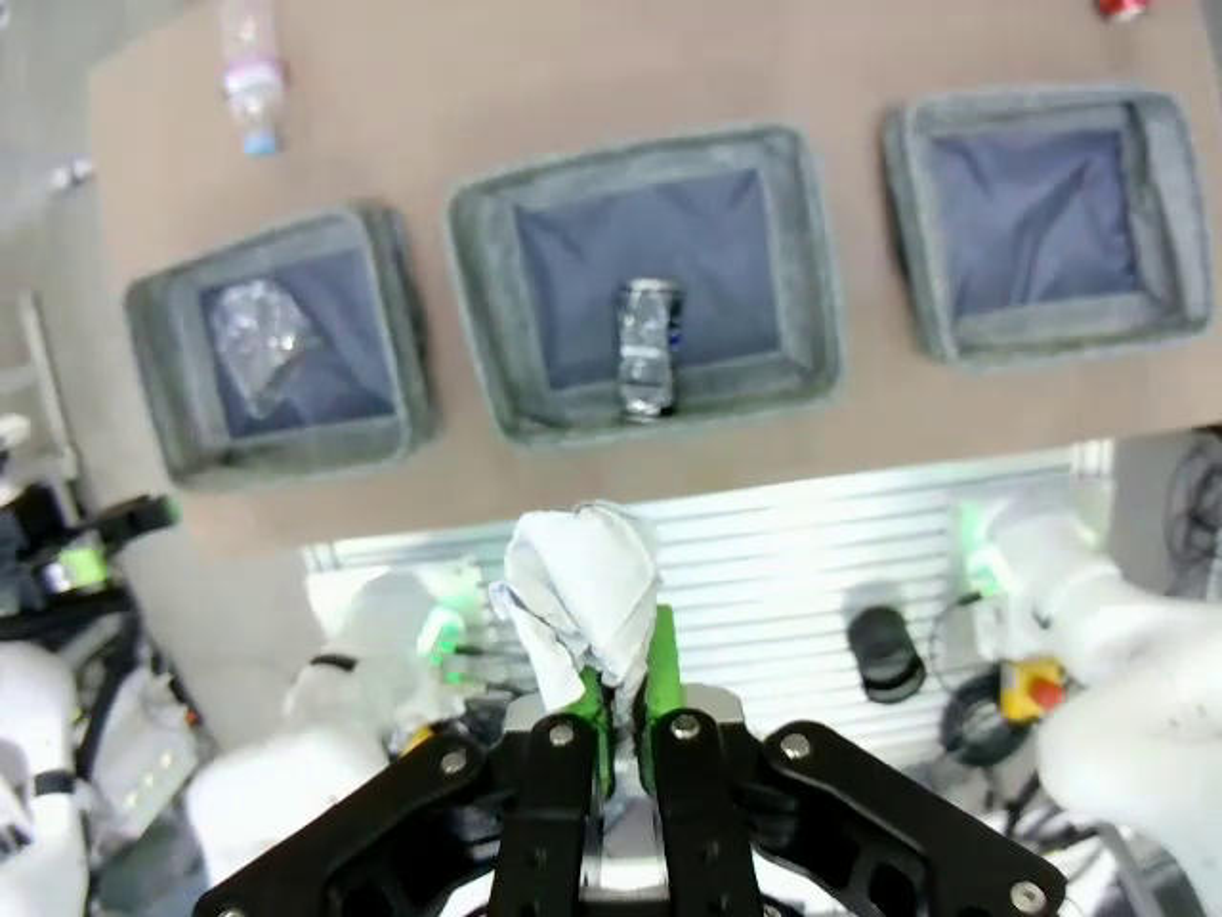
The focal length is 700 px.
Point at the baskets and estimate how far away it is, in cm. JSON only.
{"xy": [554, 405], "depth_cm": 61.9}
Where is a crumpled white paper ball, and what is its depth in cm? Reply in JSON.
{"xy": [583, 598], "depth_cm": 13.0}
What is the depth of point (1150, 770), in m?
0.368
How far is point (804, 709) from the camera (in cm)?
88.2
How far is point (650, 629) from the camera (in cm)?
13.1
